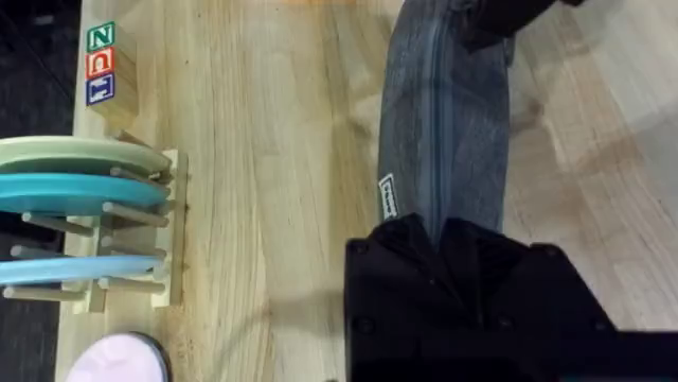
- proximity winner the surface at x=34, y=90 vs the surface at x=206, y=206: The surface at x=206, y=206
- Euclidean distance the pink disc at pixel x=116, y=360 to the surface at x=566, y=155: 13.9 inches
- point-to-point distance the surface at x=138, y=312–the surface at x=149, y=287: 1.7 inches
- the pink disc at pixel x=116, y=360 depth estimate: 11.0 inches
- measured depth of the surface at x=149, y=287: 10.7 inches
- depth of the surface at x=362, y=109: 12.4 inches
